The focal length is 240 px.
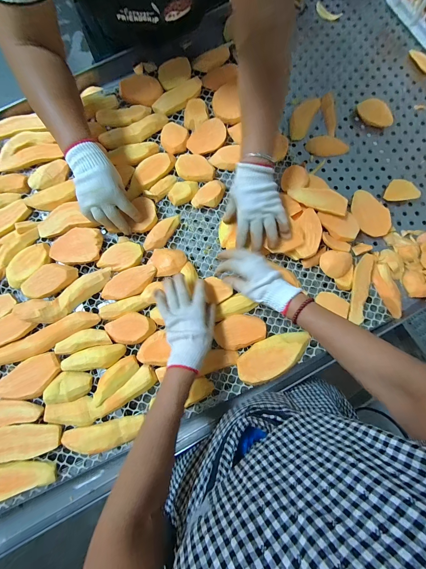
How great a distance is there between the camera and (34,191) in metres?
0.532

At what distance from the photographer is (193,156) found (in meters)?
0.558

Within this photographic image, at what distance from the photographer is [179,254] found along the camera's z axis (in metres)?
0.525

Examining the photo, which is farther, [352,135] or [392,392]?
[352,135]

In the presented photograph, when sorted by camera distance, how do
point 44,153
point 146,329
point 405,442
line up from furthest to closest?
1. point 44,153
2. point 146,329
3. point 405,442

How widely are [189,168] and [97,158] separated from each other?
204 mm

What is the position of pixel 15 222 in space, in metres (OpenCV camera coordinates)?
(-0.429, -0.135, 0.507)

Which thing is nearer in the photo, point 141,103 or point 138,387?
point 138,387

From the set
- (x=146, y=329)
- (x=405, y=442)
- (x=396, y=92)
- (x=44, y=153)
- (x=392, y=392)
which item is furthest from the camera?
(x=396, y=92)

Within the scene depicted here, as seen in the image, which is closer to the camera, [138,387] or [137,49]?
[138,387]

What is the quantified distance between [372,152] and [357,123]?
86 mm

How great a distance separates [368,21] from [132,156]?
2.412ft

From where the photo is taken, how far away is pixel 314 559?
0.158 m

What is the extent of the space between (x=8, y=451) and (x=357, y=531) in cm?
56.3

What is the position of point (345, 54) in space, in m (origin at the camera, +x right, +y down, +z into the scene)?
(0.348, -0.602, 0.629)

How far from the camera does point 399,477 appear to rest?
192 millimetres

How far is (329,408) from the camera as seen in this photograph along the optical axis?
1.307ft

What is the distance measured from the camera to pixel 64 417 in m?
0.453

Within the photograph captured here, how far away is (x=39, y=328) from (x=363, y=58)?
1033 millimetres

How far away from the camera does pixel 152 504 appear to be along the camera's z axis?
11.27 inches

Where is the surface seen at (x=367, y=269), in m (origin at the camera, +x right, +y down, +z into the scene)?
(0.330, -0.031, 0.515)

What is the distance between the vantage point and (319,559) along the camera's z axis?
0.158 metres

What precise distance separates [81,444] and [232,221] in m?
0.530
